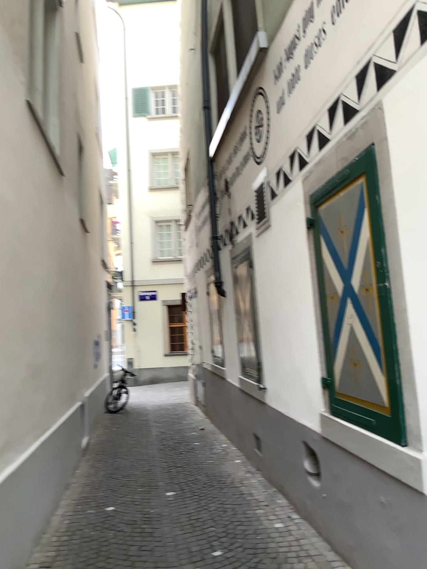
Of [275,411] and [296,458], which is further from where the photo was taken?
[275,411]

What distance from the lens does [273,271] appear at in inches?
169

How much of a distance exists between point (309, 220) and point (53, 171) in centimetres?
298

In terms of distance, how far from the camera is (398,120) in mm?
2141

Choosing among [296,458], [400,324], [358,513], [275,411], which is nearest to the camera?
[400,324]

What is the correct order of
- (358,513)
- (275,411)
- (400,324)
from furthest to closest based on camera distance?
(275,411) > (358,513) > (400,324)

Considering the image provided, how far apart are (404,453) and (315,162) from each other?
6.14 ft

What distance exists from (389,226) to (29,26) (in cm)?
367

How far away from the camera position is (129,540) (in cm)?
366

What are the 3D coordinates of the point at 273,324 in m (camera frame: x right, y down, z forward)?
(0.55, 0.39, 4.40)

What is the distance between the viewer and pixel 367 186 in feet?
8.11

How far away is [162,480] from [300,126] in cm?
375

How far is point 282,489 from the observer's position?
430 cm

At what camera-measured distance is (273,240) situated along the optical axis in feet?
13.9

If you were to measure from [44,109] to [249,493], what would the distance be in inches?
164

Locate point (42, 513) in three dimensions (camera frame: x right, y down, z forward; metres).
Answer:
(-1.39, 1.86, 3.83)

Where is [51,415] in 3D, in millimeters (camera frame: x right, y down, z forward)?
(-1532, 1247, 4457)

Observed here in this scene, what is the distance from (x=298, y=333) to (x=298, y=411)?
2.11 feet

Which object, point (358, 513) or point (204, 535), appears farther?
point (204, 535)

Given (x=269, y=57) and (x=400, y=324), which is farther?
(x=269, y=57)

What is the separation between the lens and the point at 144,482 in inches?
194

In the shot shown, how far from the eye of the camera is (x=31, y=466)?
142 inches

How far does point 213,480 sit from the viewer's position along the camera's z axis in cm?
493
